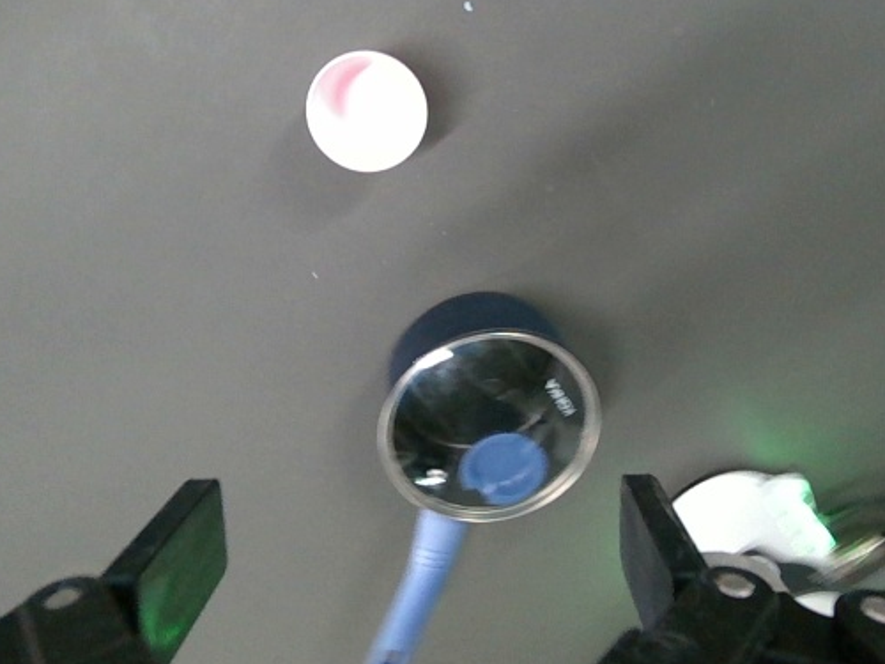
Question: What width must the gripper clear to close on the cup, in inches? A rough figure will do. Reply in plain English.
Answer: Looks like 3 in.

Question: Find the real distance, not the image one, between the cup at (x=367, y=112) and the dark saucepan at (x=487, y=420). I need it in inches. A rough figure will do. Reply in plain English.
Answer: My estimate is 10 in.

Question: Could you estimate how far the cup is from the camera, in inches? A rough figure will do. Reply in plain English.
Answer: 19 in from the camera.

